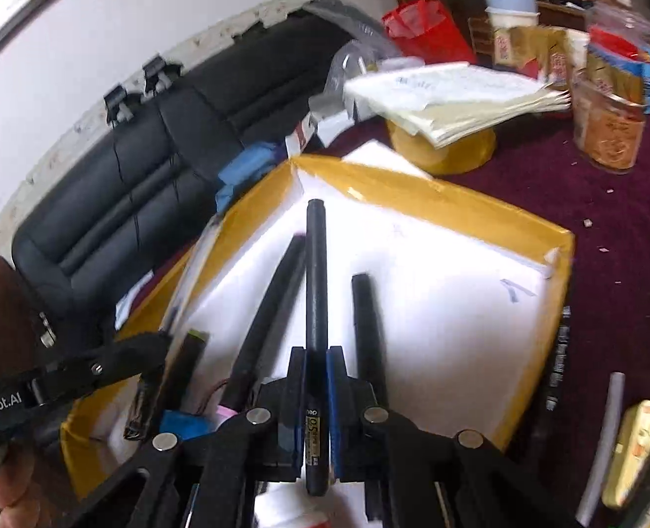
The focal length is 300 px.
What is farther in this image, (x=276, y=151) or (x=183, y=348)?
(x=276, y=151)

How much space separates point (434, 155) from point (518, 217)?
0.370 ft

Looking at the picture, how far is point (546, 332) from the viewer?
0.115 meters

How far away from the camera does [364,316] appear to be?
0.579 feet

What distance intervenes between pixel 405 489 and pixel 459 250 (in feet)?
0.561

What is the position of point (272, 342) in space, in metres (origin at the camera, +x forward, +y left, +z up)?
(0.190, 0.034, -0.051)

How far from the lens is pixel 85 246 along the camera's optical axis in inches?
32.30

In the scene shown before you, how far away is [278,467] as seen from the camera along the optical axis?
0.203ft

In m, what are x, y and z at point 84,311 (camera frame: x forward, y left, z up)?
(0.841, 0.875, -0.166)

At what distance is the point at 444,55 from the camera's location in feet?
2.451

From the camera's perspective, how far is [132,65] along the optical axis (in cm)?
80.9

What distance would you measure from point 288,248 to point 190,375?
120 millimetres

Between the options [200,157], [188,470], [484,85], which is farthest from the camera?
[200,157]

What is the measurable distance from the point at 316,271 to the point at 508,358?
119 mm

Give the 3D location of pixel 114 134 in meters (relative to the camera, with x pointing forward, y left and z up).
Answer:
(0.808, 0.733, 0.468)

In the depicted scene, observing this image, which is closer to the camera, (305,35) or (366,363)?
(366,363)

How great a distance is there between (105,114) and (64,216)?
0.429 metres

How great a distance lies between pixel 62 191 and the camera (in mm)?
759

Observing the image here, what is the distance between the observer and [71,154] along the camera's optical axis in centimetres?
83.0

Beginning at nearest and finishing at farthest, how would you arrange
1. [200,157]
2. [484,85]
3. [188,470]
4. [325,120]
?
[188,470]
[484,85]
[325,120]
[200,157]

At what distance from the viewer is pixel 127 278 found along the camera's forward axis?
90.6 centimetres

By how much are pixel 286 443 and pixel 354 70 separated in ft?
3.112

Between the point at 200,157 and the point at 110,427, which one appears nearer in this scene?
the point at 110,427
